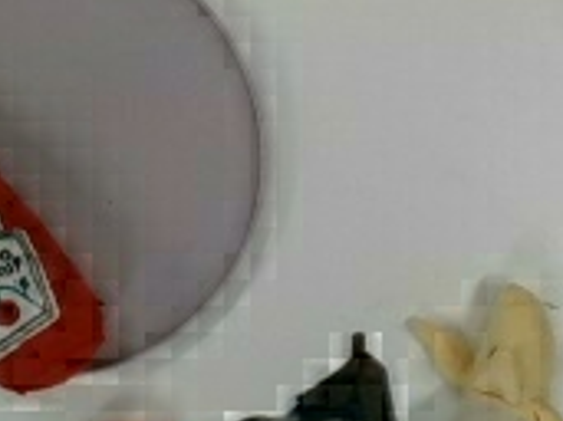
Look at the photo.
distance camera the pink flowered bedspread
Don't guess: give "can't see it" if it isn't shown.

can't see it

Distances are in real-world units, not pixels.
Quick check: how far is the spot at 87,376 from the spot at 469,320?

8.7 in

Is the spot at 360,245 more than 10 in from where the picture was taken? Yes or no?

Yes

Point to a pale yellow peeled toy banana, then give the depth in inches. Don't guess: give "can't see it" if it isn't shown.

495,389, 22.4 in

